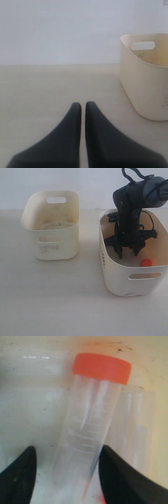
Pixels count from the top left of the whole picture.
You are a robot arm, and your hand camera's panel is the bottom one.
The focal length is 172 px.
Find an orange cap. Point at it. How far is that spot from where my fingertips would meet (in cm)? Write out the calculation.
Where the fingertips would meet: at (68, 458), depth ≈ 12.0 cm
Orange cap: at (101, 367), depth ≈ 9.9 cm
Forward = object depth − fingertip depth = 9.9 − 12.0 = -2.1 cm
Right of the fingertips ≈ 1.9 cm
Down from the fingertips ≈ -5.8 cm
Total distance = √(forward² + right² + down²) = √((-2.1)² + 1.9² + (-5.8)²) = 6.5 cm
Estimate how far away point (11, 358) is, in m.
0.10
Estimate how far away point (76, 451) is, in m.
0.12
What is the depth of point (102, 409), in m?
0.12
